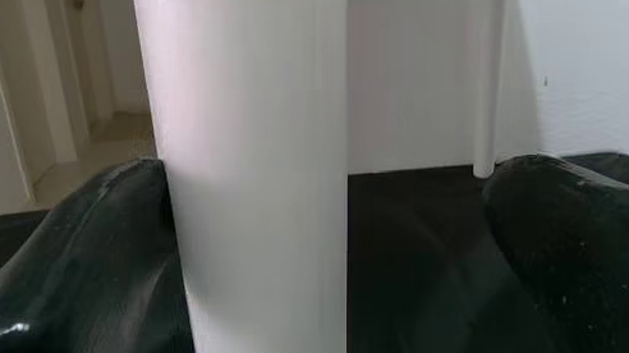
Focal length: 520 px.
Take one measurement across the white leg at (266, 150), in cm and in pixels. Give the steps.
Actual span ≈ 3.4 cm
Opposite edges: (160, 150), (345, 150)
Apparent span = 345 - 160 = 185 px
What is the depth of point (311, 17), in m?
0.085
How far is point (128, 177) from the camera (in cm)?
8.1
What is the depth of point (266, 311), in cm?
9.8
